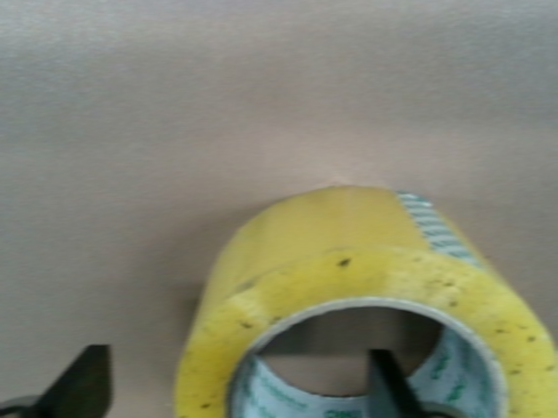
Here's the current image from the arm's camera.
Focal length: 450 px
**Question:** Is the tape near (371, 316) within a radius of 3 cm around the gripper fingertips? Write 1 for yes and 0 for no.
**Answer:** 0

